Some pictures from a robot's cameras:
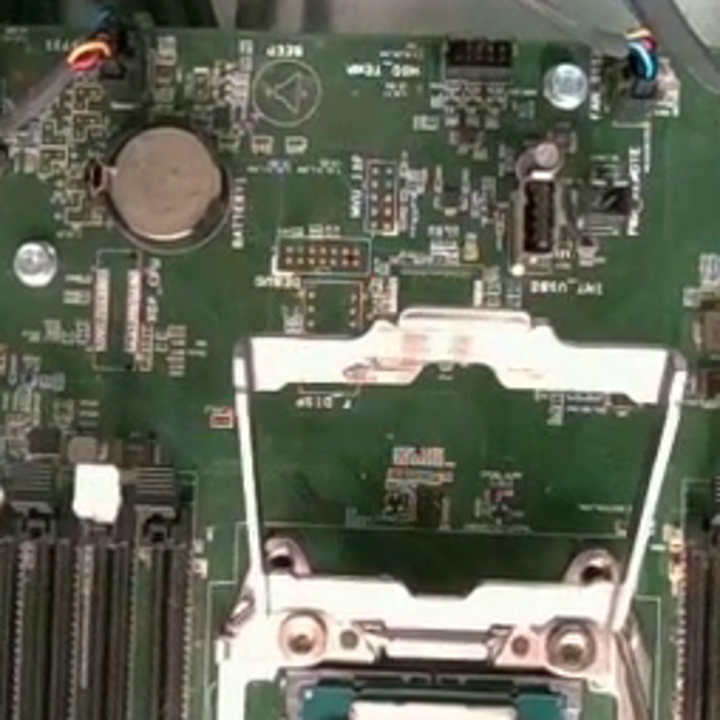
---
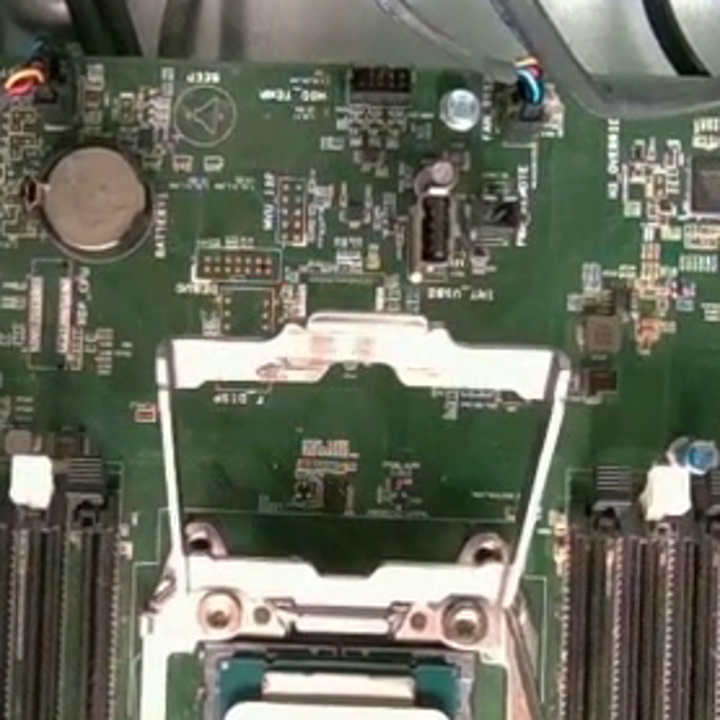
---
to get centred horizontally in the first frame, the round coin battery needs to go right.
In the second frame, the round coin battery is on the left.
